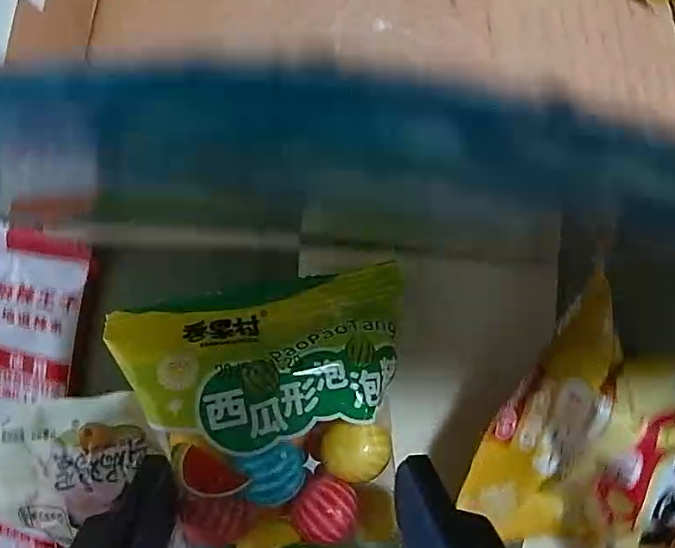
[request] What's the depth to the surface at column 351, row 252, in millimeters? Digits only.
[reply] 143
[request] How far off is the cardboard box at column 365, row 0 from whoever took this picture, in millimeters? Digits only.
[reply] 138
[request] What's the z-distance of the surface at column 81, row 30 from the camera, in millimeters? Digits only.
[reply] 127
